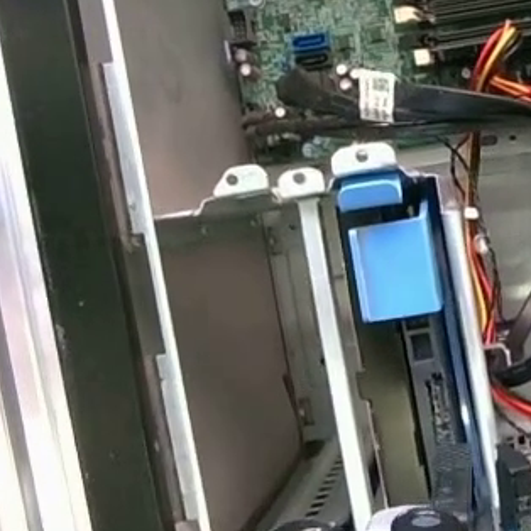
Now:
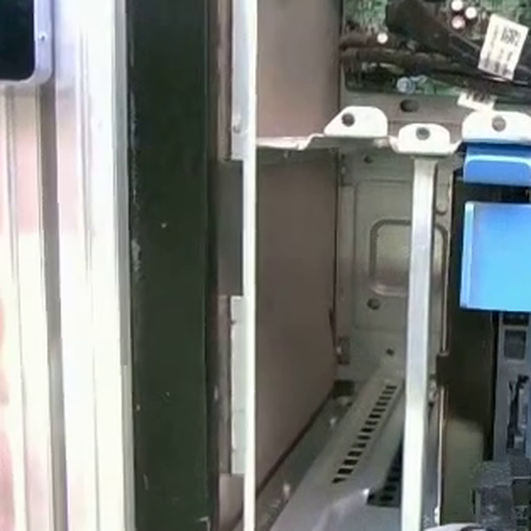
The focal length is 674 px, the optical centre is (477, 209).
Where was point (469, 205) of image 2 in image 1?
[352, 231]
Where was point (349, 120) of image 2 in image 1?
[233, 180]
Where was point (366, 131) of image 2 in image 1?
[250, 186]
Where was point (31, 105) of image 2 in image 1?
out of view
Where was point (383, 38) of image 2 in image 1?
[280, 112]
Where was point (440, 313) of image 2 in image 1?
[351, 334]
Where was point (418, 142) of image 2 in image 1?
[297, 187]
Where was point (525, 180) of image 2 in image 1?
[394, 198]
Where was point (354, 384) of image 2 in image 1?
[324, 442]
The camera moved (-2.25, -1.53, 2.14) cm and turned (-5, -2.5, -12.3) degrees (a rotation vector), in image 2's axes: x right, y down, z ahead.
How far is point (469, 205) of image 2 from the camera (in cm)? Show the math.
Same point in image 1: (352, 231)
Lens distortion: small
Without the rotation = (352, 231) rotated by (5, 2.5, 12.3) degrees = (386, 149)
Shift in x = 386 - 469 = -83 px
Pixels from centre = 386 - 477 = -91 px
Depth = (focal length * move right - pixels from centre * move ahead) / shift = (674 * (-2.25) - (-91) * 2.14) / (-83) = (-1516.5 - (-194.74)) / (-83) = -1321.76 / (-83) = 15.9 cm
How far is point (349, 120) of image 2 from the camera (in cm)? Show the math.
Same point in image 1: (233, 180)
Lens distortion: small
Without the rotation = (233, 180) rotated by (5, 2.5, 12.3) degrees = (281, 74)
Shift in x = 281 - 349 = -68 px
Pixels from centre = 281 - 477 = -196 px
Depth = (focal length * move right - pixels from centre * move ahead) / shift = (674 * (-2.25) - (-196) * 2.14) / (-68) = (-1516.5 - (-419.44)) / (-68) = -1097.06 / (-68) = 16.1 cm
